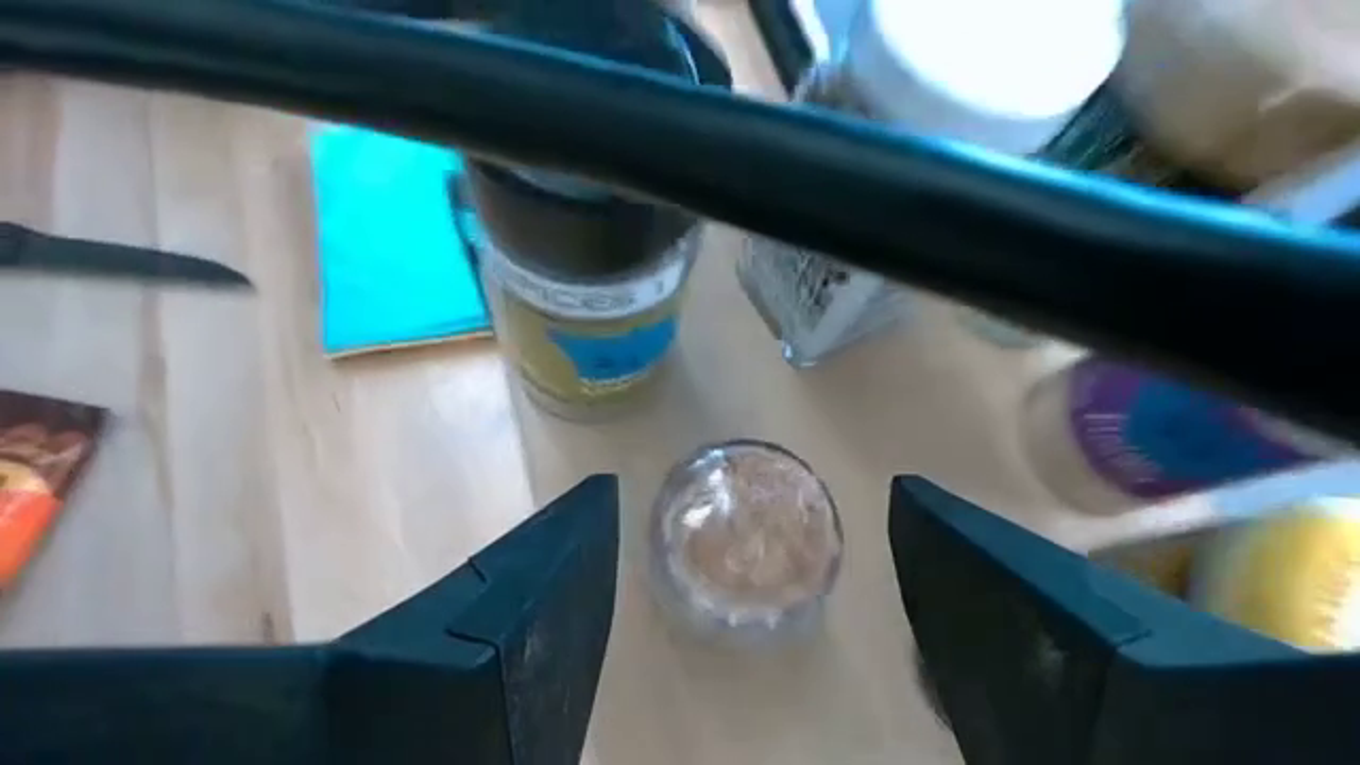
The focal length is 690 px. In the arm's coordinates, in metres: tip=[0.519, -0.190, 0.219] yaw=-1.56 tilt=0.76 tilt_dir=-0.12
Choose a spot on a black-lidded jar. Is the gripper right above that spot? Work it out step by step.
Black-lidded jar: at (585, 279)
Spot straight below the gripper: (654, 613)
Error right in the image ≈ -0.030 m
Error up in the image ≈ 0.036 m
Image right, in the arm's axes = (cos(yaw), sin(yaw)) = (cos(-1.56), sin(-1.56)) = (0.011, -1.000)
Image up, in the arm's axes = (-sin(yaw), cos(yaw)) = (1.000, 0.011)
Move = error right × image right + error up × image up = -0.030 × (0.011, -1.000) + 0.036 × (1.000, 0.011) = (0.036, 0.030) m
Goal = tip + move = (0.519, -0.190) + (0.036, 0.030) = (0.555, -0.160) m
Distance to move = √(0.036² + 0.030²) = 0.047 m
Lined up (within 0.02 m)? 0.047 ≥ 0.02, so no
